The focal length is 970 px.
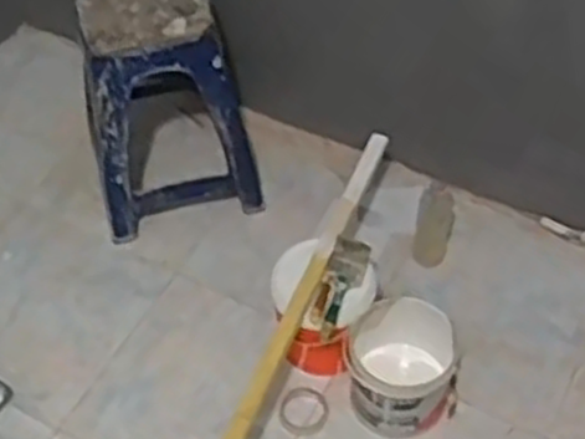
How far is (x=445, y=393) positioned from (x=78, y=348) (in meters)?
0.681

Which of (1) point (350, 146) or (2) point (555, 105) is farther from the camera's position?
(1) point (350, 146)

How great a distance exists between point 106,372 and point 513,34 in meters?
0.983

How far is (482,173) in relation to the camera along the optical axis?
1.972 m

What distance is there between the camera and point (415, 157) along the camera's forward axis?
2018mm

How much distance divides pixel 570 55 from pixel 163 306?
2.867 feet

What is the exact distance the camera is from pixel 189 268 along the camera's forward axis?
5.984ft

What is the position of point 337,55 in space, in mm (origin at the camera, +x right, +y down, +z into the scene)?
(93, -340, 2031)

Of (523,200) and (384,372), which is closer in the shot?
(384,372)

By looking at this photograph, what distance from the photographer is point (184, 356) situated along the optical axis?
184.2cm

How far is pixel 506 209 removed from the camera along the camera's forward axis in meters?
1.961

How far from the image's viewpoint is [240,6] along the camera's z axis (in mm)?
2058

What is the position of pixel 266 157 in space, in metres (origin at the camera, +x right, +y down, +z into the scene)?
(-0.056, -0.133, 2.093)

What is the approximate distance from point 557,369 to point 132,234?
87.6cm

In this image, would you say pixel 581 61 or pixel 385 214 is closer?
pixel 581 61

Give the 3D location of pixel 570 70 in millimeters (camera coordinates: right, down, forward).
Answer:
(505, -270, 1764)

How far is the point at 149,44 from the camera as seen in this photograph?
1692mm

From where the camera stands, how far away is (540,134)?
1865 millimetres

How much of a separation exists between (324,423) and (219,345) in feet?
0.916

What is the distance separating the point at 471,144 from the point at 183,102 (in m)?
0.649

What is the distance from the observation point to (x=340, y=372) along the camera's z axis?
5.621 ft
